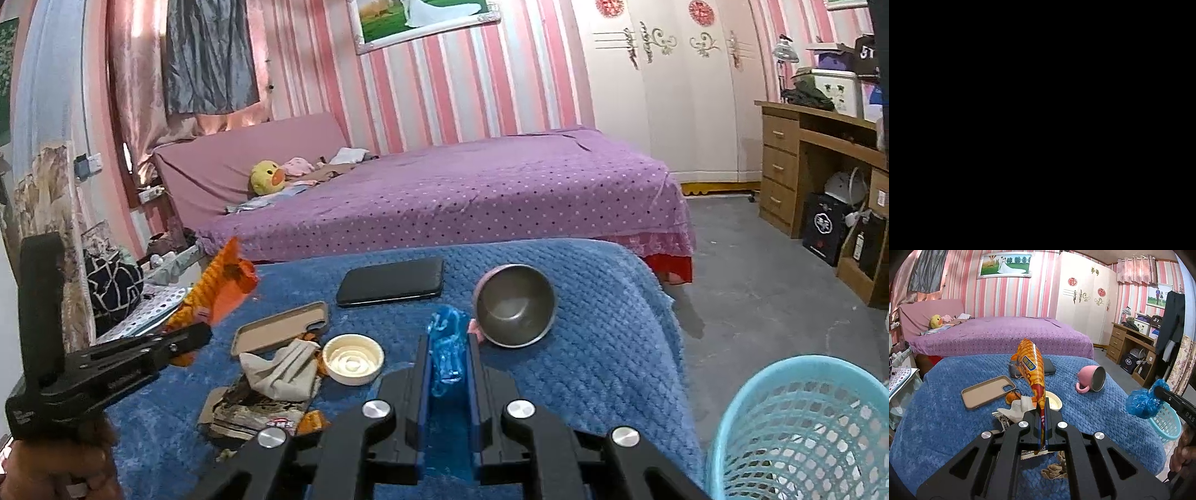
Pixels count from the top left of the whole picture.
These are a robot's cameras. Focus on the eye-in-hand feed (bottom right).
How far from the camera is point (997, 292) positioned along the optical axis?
2.149m

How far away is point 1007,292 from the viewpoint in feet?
7.214

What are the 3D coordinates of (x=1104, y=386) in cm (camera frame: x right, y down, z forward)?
(20.6, 4.6, 35.4)

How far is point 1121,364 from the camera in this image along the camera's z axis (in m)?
1.819

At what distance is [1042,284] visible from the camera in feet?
7.322

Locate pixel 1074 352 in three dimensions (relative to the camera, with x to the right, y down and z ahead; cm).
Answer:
(30.1, -18.4, 107.2)

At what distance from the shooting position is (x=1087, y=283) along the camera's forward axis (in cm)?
184.8

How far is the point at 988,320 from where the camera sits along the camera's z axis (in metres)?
1.696

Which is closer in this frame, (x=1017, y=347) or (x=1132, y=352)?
(x=1017, y=347)

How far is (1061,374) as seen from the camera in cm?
40.7

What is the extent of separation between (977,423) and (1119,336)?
235.8cm

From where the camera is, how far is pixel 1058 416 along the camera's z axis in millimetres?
91

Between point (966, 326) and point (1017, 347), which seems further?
point (966, 326)

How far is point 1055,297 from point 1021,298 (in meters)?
0.801

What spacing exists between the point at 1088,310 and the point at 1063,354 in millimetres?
1796

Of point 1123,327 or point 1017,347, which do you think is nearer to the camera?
point 1017,347

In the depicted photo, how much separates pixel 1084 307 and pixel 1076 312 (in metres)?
0.250
